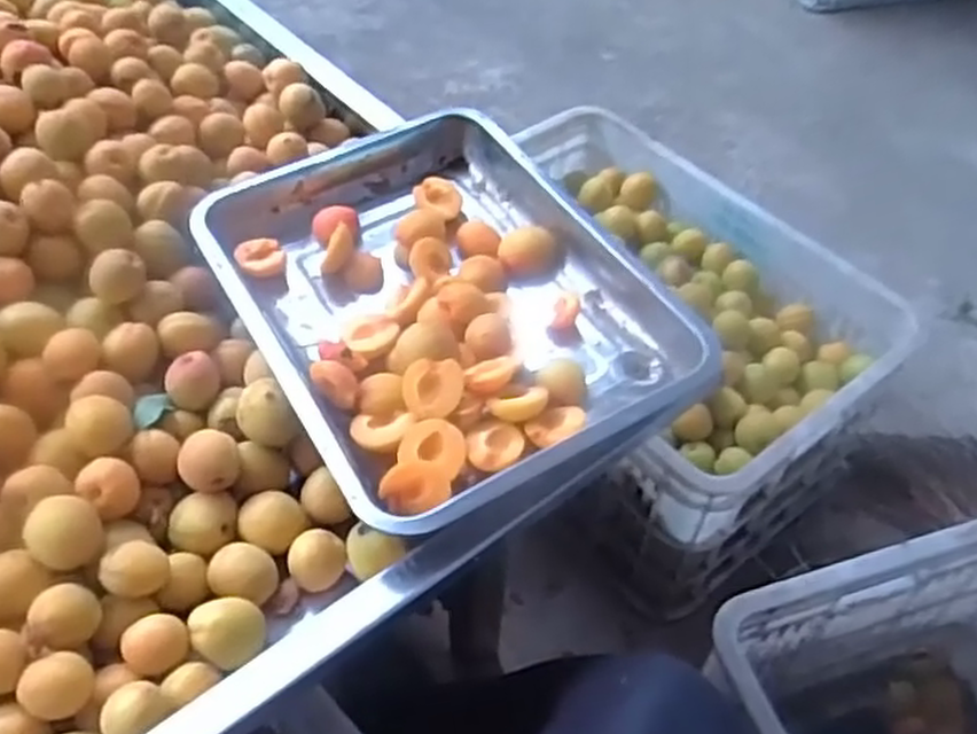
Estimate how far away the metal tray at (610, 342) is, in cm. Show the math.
Opposite edges: (360, 138), (557, 470)
Real size ~ 28.4 cm
Size in pixels = sqrt((557 - 360)**2 + (470 - 138)**2) = 386 px
Focal length ~ 880 px
Depth = focal length * real size / size in pixels = 880 * 28.4 / 386 = 64.7 cm
